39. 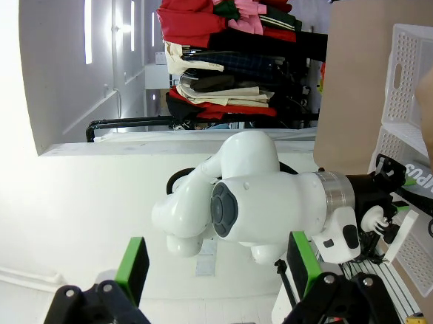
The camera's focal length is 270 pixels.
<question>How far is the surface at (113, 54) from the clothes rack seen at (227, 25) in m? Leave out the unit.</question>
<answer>2.76</answer>
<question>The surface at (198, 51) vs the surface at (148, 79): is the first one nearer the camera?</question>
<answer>yep</answer>
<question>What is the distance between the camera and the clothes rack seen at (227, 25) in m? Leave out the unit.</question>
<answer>1.55</answer>
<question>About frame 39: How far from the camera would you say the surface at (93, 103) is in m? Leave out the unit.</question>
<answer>3.02</answer>
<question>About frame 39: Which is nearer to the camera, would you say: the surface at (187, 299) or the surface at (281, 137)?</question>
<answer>surface at (281, 137)</answer>
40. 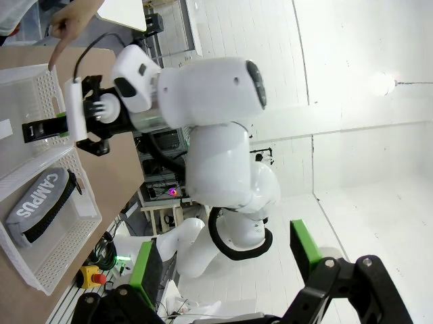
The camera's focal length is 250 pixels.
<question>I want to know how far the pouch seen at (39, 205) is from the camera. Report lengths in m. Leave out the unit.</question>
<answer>0.41</answer>
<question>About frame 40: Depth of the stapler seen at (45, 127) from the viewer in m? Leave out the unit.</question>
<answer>0.33</answer>
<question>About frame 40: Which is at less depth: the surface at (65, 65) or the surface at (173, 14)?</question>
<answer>surface at (65, 65)</answer>
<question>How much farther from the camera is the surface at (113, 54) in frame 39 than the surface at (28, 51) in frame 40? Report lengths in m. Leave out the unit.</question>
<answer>3.22</answer>
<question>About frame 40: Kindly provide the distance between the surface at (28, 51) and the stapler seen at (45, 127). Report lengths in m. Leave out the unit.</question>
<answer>0.30</answer>
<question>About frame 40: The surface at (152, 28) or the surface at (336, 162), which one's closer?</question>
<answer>surface at (152, 28)</answer>
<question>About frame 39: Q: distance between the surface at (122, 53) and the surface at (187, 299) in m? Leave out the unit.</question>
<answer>3.86</answer>
